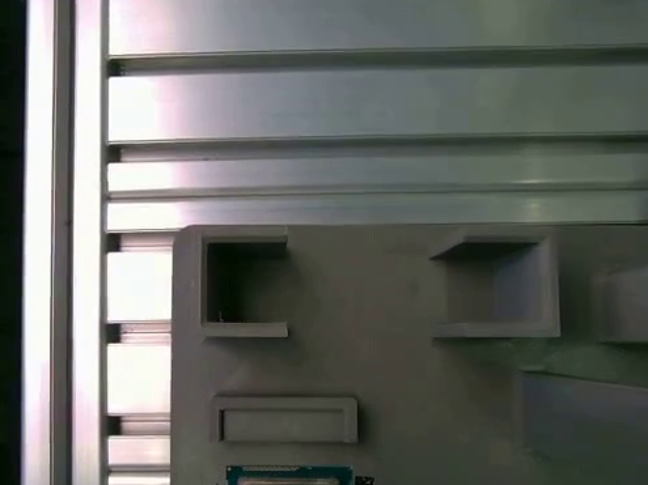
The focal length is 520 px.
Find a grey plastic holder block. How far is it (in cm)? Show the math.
Pixel: (242, 420)
Endpoints: (212, 419), (356, 419)
Size in the image = 356 − 212 = 144 px
Real size ≈ 5.6 cm
Distance = focal length × real size ÷ size in the image = 520 × 5.6 ÷ 144 = 20.2 cm
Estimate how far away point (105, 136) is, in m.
0.231
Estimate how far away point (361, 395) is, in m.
0.214
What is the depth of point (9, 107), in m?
1.103
